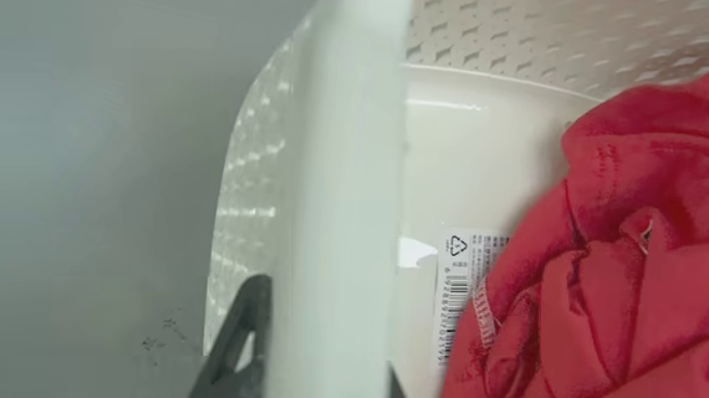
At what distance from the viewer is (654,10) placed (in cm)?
19.8

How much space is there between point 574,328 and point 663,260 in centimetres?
3.4

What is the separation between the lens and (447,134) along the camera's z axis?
23.6 centimetres

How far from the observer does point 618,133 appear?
22.8 cm

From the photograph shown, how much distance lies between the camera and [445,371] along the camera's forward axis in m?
0.221

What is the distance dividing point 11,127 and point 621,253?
286 millimetres

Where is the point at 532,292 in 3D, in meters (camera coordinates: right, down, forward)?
(0.062, 0.033, 0.217)

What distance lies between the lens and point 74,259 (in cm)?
31.3

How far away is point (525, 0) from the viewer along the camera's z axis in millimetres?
191

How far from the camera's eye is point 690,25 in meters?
0.205

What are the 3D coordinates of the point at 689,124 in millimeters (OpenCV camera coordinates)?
(112, -24, 218)

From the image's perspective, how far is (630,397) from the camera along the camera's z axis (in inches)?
7.13

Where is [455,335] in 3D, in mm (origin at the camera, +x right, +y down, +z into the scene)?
(37, 51, 224)

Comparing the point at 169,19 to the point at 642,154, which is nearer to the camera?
the point at 642,154

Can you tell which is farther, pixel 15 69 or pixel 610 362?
pixel 15 69

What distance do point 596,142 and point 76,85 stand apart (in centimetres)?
25.3

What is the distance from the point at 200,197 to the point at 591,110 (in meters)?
0.207

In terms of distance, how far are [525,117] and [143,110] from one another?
0.665 ft

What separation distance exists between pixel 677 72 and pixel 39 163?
28.9 centimetres

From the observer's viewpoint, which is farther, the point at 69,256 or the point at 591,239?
the point at 69,256

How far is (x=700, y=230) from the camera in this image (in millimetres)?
206
